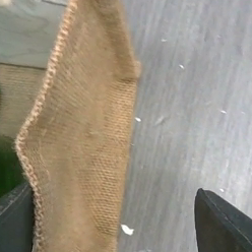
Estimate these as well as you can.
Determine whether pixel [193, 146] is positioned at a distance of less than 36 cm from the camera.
yes
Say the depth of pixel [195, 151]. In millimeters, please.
about 283 mm
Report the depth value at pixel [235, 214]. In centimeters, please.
about 11 cm
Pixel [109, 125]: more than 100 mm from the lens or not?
yes
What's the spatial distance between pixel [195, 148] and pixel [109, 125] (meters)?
about 0.07 m
